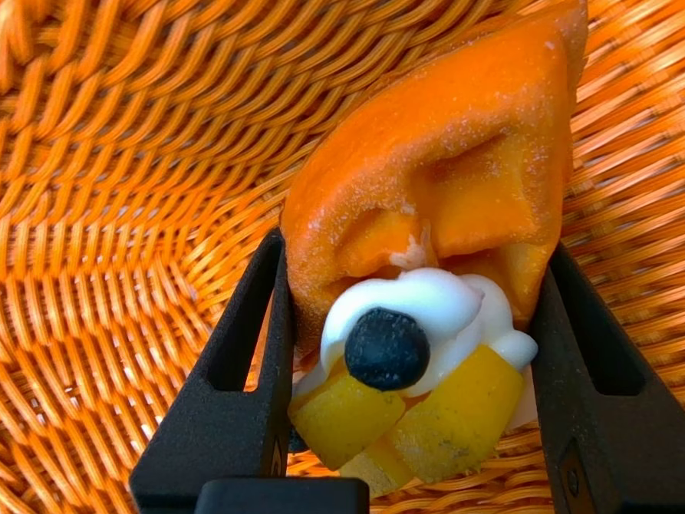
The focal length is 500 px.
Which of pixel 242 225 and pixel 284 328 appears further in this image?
pixel 242 225

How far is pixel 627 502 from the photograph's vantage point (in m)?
0.066

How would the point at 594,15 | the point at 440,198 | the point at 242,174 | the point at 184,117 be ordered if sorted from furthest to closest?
the point at 242,174, the point at 184,117, the point at 594,15, the point at 440,198

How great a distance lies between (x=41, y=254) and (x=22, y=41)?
0.094 m

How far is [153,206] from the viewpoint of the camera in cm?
18.7

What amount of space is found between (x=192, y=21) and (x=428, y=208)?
7.1 cm

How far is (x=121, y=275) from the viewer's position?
8.06 inches

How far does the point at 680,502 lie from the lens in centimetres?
6.5

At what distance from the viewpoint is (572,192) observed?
133 mm

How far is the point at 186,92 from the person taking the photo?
13.6cm

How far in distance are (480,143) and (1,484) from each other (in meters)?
0.177

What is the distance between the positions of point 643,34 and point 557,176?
0.061m

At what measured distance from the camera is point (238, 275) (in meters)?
0.206

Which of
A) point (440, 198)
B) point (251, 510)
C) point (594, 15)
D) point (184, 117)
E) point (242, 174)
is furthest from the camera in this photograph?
point (242, 174)

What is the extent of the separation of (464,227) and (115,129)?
0.103m

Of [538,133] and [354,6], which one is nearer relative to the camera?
[538,133]

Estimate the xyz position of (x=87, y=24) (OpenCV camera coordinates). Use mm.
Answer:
(-54, -50, 107)

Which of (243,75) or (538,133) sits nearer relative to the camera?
(538,133)

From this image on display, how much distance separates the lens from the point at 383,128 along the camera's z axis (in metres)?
0.092

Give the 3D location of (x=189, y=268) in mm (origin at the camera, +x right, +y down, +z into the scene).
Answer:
(-66, 5, 219)

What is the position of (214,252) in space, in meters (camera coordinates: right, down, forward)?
(-0.053, -0.002, 0.211)

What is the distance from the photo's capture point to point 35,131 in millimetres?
129

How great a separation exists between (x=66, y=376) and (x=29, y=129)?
95mm
